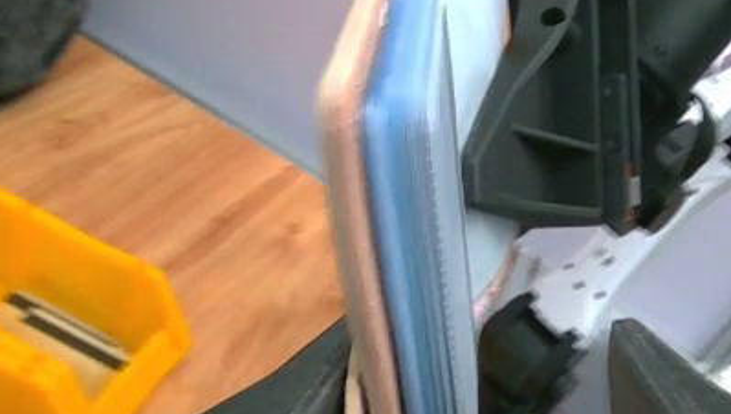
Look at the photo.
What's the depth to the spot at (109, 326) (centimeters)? ~62.9 centimeters
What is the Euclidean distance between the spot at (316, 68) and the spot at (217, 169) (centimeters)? ~18.8 centimeters
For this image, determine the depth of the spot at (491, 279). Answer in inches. ~8.2 inches
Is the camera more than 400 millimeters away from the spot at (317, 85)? yes
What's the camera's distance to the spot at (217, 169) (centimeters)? ~86.1 centimeters
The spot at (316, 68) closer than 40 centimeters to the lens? no
